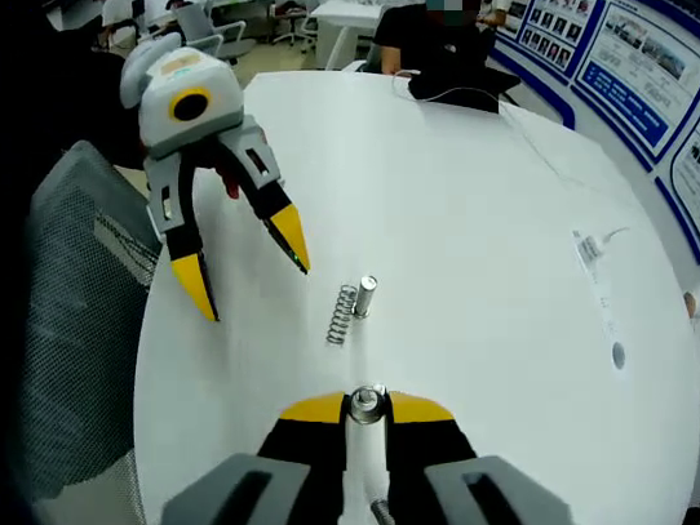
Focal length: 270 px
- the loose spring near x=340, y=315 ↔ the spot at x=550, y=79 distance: 310.8 centimeters
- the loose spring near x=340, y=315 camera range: 23.6 centimeters
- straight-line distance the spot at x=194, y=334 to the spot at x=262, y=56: 358.8 centimeters
